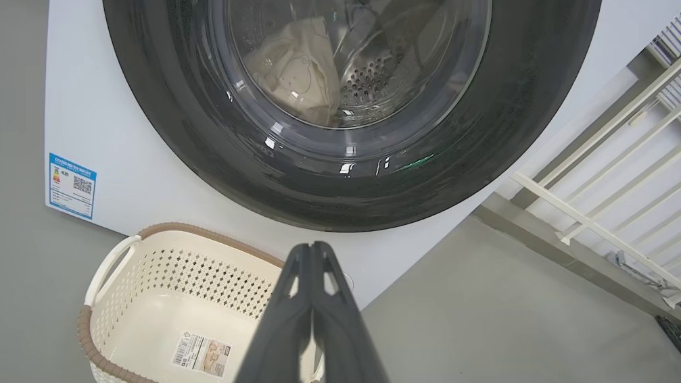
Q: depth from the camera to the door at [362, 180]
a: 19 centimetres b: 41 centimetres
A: b
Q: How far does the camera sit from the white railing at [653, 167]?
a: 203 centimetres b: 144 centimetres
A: b
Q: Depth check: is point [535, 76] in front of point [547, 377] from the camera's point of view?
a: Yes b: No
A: a
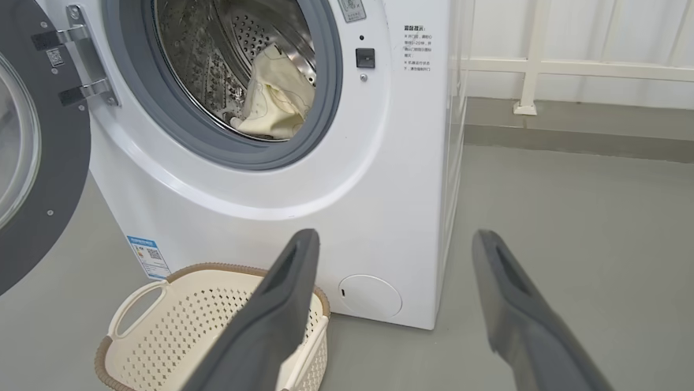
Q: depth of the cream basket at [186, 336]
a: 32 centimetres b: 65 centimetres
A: b
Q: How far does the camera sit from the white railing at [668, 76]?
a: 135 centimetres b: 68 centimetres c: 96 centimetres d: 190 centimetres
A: c
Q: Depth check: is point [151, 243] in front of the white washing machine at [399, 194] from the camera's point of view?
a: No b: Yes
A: a
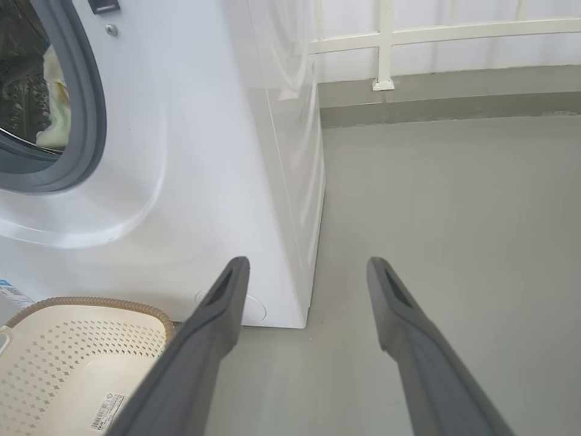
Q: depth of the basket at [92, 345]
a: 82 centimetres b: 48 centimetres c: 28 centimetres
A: b
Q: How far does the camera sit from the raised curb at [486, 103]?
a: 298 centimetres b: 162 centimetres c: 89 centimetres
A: c
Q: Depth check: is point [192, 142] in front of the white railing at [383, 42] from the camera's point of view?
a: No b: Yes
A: b
